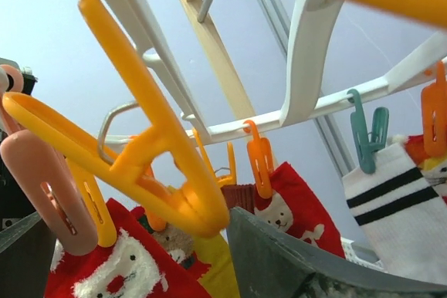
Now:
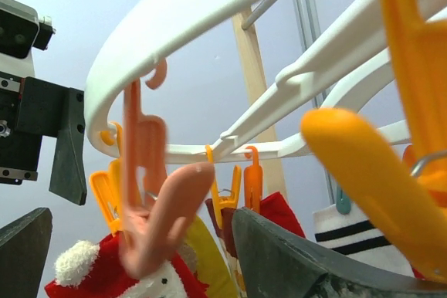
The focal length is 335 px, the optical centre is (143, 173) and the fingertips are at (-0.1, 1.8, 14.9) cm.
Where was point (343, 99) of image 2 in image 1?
[296, 57]
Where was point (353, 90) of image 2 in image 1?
[300, 36]
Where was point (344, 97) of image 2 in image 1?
[296, 51]
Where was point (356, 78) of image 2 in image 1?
[295, 17]
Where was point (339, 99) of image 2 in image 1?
[291, 56]
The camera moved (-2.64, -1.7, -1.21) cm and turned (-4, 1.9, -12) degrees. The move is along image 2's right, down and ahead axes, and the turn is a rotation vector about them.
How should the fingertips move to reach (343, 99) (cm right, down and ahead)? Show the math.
Same point in image 1: (296, 57)
Lens distortion: small
Without the rotation = (296, 57) rotated by (4, -1.9, 12) degrees = (309, 66)
Disparity in x = 309 − 343 = -34 px
Pixels from centre = 309 − 143 = 166 px
Depth = (focal length × move right − pixels from centre × move ahead) / disparity = (335 × (-2.64) − 166 × (-1.21)) / (-34) = (-884.4 − (-200.86)) / (-34) = -683.54 / (-34) = 20.1 cm
Right of the camera = (x − centre x) × depth / focal length = (343 − 143) × 20.1 / 335 = 12.0 cm
Down from the camera = (y − centre y) × depth / focal length = (99 − 173) × 20.1 / 335 = -4.4 cm
Offset = (right, down, depth) − fingertips = (12.0, -4.4, 20.1) − (-0.1, 1.8, 14.9) = (12.1, -6.2, 5.2) cm
Is that point where the fingertips would close? no
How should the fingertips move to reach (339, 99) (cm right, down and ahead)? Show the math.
Same point in image 1: (291, 56)
Lens distortion: small
Without the rotation = (291, 56) rotated by (4, -1.9, 12) degrees = (305, 64)
Disparity in y = 64 − 99 = -35 px
Pixels from centre = 64 − 173 = -109 px
Depth = (focal length × move down − pixels from centre × move ahead) / disparity = (335 × (-1.7) − (-109) × (-1.21)) / (-35) = (-569.5 − 131.89) / (-35) = -701.39 / (-35) = 20.0 cm
Right of the camera ≈ 11.8 cm
Down from the camera ≈ -4.5 cm
Offset = (right, down, depth) − fingertips = (11.8, -4.5, 20.0) − (-0.1, 1.8, 14.9) = (11.9, -6.3, 5.1) cm
Is that point where the fingertips would close? no
